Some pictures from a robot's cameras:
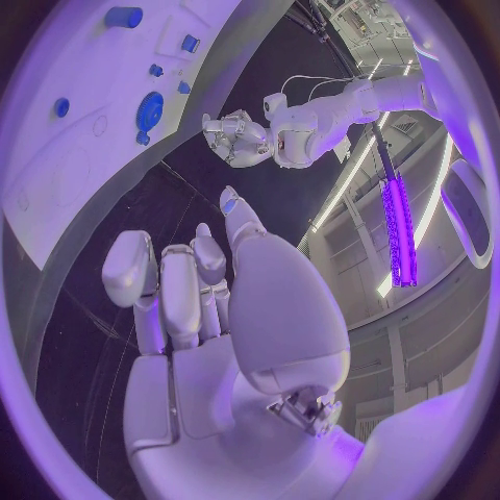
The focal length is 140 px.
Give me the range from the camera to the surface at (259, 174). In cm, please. 101.5 centimeters
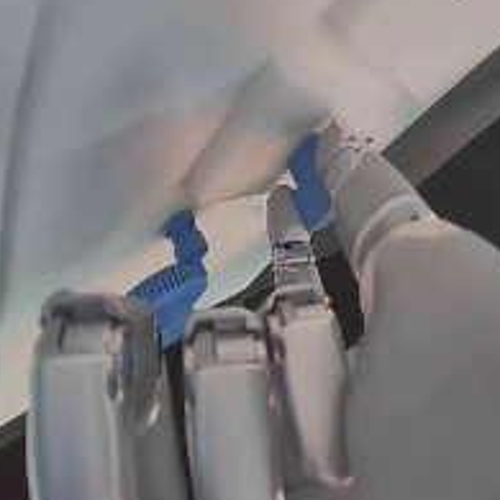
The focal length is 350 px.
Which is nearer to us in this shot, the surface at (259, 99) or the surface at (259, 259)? the surface at (259, 99)
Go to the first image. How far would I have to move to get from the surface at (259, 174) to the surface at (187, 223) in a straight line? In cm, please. 60.7 centimeters
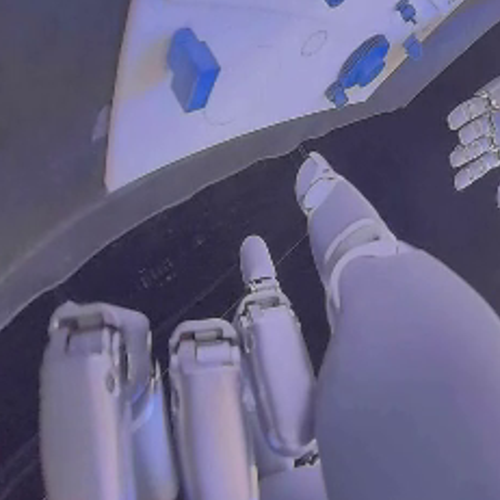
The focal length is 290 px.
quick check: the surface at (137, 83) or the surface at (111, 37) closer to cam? the surface at (111, 37)
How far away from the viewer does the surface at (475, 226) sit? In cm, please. 88.3 centimeters
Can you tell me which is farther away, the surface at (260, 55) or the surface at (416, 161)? the surface at (416, 161)
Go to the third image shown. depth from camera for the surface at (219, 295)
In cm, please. 84.1 centimeters
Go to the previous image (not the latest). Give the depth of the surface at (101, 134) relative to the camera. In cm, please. 8.6 centimeters
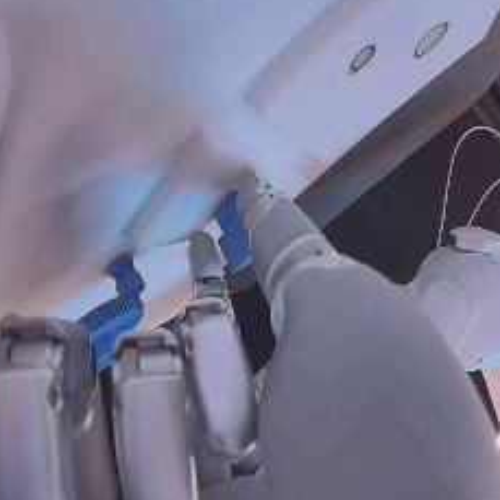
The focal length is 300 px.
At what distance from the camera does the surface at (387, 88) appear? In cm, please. 15.1 centimeters
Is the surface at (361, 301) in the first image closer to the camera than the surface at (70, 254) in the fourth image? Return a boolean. false
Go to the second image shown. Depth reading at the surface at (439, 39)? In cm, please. 12.2 centimeters
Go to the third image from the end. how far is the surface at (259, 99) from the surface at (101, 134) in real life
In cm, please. 4.9 centimeters
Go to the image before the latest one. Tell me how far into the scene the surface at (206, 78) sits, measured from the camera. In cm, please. 11.9 centimeters
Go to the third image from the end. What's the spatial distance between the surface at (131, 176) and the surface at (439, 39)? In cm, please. 12.6 centimeters
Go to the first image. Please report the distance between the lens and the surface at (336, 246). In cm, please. 271.7 centimeters
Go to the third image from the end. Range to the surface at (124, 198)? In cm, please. 11.4 centimeters
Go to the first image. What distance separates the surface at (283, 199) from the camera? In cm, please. 112.8 centimeters
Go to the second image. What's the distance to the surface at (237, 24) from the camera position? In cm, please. 8.1 centimeters
